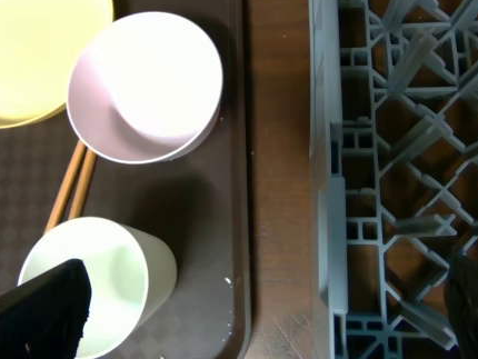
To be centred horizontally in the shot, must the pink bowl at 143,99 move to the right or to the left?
Right.
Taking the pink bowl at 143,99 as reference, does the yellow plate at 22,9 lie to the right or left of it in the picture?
Left.
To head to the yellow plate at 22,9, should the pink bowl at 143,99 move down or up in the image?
Up.
